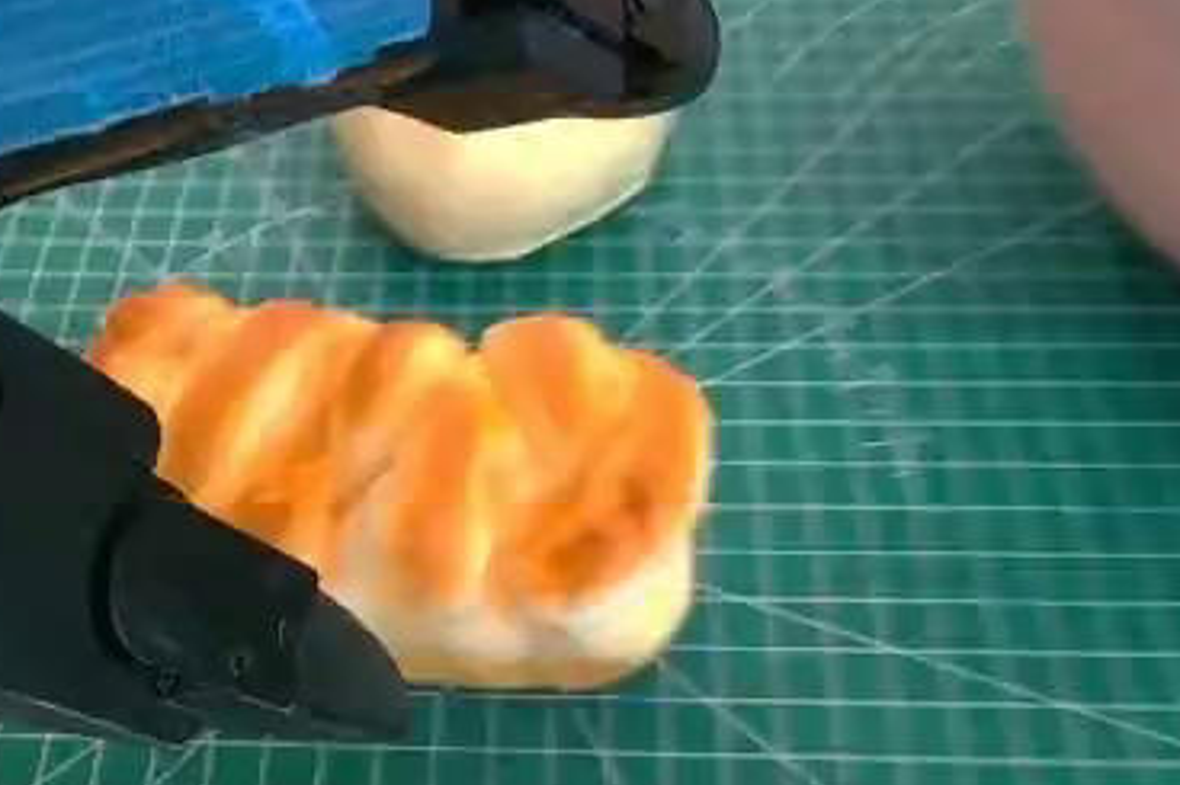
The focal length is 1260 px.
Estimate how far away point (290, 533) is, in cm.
19.3
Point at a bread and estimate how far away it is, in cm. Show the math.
Pixel: (498, 193)
Edge pixels: (352, 184), (638, 190)
Apparent size = sqrt((638 - 352)^2 + (190 - 184)^2) = 286 px
Physical size: about 6.1 cm
Depth = focal length * physical size / apparent size = 1260 * 6.1 / 286 = 26.9 cm
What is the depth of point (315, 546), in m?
0.194
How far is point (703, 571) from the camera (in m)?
0.226
